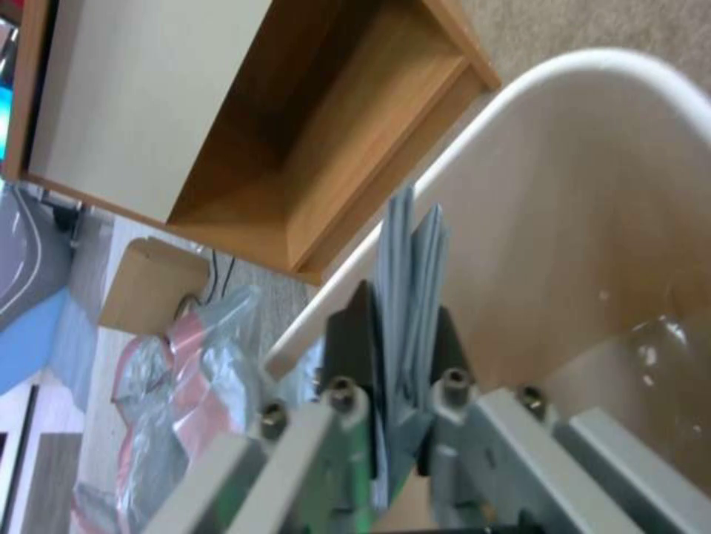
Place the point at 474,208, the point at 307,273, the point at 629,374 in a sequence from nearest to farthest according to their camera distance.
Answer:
1. the point at 474,208
2. the point at 629,374
3. the point at 307,273

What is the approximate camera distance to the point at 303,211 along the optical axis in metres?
0.655

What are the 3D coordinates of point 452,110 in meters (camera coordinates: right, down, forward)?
(0.135, -0.170, 0.524)

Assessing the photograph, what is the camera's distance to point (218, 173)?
0.612m

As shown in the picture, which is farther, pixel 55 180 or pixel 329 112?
pixel 329 112

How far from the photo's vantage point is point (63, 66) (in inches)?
13.37

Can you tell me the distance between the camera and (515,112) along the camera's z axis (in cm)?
20.6

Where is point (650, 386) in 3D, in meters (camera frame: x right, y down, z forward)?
(0.251, 0.078, 0.309)

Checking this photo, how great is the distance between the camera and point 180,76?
0.379m

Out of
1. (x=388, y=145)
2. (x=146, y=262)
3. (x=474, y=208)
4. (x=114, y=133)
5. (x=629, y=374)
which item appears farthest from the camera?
(x=146, y=262)

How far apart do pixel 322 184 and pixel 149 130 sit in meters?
0.284

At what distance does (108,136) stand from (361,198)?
34.9cm

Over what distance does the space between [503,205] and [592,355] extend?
0.186 meters

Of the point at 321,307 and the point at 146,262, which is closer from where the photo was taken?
the point at 321,307

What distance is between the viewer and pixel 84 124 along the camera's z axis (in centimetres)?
38.2

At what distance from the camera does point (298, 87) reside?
75.7 cm

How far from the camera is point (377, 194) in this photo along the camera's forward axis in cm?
59.9

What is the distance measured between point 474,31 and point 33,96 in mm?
528

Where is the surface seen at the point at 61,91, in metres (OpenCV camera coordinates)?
(-0.297, -0.129, 0.353)

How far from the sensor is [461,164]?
8.66 inches

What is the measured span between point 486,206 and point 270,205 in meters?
0.501

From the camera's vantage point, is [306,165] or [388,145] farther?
[306,165]

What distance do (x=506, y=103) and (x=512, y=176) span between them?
0.145ft
